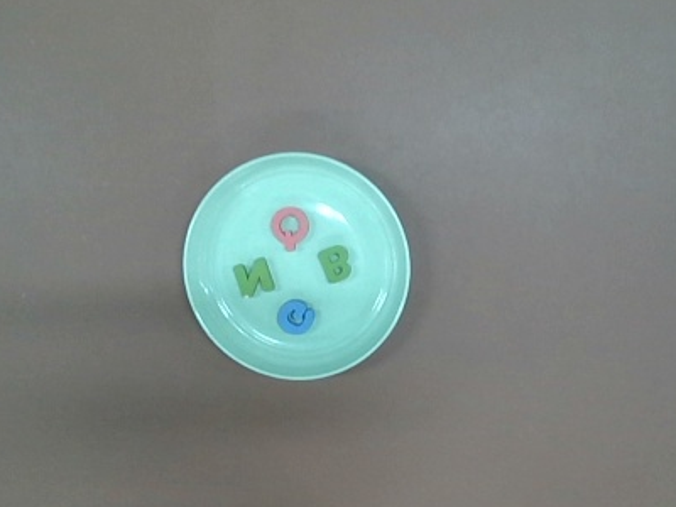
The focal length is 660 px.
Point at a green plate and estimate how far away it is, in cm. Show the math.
Position in the image: (296, 262)
Endpoints: (269, 155), (324, 375)
Size in pixels = sqrt((324 - 269)^2 + (375 - 155)^2) = 227 px
Actual size: about 19.7 cm
Distance from the camera = focal length * actual size / size in pixels = 660 * 19.7 / 227 = 57.3 cm
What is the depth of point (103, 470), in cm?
64.2
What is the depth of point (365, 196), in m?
0.567
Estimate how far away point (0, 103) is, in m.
0.568
